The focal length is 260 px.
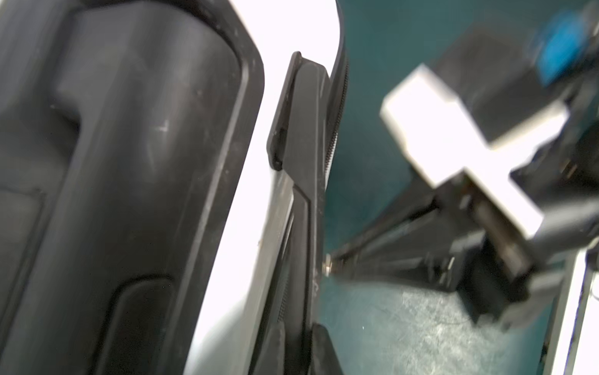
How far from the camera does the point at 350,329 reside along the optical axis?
0.956 feet

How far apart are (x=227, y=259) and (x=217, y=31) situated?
0.223ft

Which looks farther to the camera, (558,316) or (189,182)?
(558,316)

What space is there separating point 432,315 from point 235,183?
29.6 centimetres

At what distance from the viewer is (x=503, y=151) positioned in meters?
0.11

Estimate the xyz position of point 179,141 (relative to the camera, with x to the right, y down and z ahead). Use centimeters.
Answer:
(-3.4, -1.2, 7.3)

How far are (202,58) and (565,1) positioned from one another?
0.50 meters

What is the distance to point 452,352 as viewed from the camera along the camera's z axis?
0.27 metres

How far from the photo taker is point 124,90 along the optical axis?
70mm

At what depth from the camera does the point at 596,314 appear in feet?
0.87

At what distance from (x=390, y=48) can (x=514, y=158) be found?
30.1 centimetres

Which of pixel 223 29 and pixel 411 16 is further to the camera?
pixel 411 16

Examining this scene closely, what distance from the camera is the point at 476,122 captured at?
9.7 centimetres

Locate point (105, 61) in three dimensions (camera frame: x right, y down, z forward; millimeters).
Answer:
(-55, -34, 75)

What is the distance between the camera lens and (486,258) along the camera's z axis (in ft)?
0.47

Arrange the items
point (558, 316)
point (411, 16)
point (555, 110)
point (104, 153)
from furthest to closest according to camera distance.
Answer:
point (411, 16), point (558, 316), point (555, 110), point (104, 153)

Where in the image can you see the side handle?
(304, 139)

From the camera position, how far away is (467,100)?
0.309 feet
